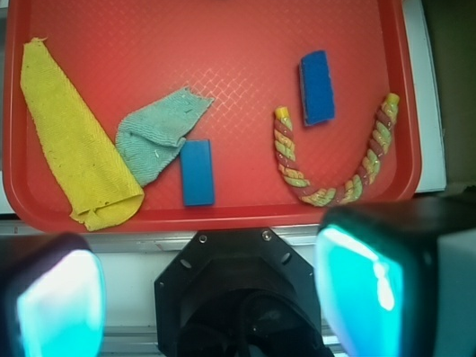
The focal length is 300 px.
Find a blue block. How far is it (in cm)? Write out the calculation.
Location: (317, 87)
Edges: (313, 52), (320, 123)
Size in the image = √((320 - 313)² + (123 - 52)²) = 71 px
Physical size ≈ 7.1 cm
Depth = focal length · physical size / size in the image = 300 · 7.1 / 71 = 30.0 cm
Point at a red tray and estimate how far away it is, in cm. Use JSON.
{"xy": [208, 25], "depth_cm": 30.9}
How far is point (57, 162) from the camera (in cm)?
28.9
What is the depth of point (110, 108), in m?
0.300
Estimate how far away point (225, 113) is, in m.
0.301
